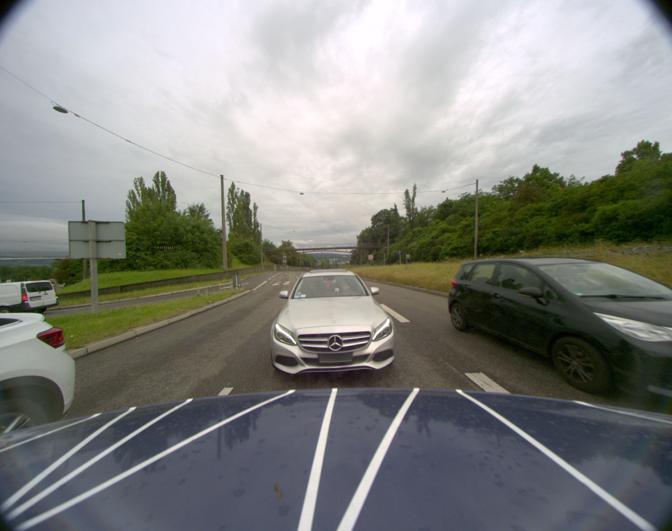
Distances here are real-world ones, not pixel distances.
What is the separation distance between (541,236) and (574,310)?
2910 cm

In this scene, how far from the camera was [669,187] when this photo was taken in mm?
18915

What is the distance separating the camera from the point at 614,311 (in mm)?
3087

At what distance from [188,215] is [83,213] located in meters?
11.3

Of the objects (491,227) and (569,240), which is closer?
(569,240)

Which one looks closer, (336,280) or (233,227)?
(336,280)

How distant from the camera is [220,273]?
25561 mm

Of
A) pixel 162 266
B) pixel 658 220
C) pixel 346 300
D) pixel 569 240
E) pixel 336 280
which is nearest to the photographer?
pixel 346 300

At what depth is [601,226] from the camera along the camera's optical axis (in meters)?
20.4

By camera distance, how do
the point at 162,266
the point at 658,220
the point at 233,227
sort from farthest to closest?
the point at 233,227 > the point at 162,266 > the point at 658,220

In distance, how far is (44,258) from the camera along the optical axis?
53.1 metres

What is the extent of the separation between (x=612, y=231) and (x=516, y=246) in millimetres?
8157

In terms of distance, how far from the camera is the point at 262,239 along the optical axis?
73047mm

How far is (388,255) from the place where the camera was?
6347 cm

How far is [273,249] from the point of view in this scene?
74.4 m

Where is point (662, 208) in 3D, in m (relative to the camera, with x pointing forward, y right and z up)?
(17.29, 23.27, 4.03)

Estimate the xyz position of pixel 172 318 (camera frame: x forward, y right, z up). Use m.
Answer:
(7.72, -5.25, -1.69)

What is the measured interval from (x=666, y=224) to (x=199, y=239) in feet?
136

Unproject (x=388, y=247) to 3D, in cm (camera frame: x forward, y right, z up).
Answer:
(6981, 1506, 521)

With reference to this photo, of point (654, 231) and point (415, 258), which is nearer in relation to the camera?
point (654, 231)

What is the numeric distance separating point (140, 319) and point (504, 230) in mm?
34754

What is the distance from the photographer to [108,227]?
9693 mm

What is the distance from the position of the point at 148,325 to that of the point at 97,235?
233 inches
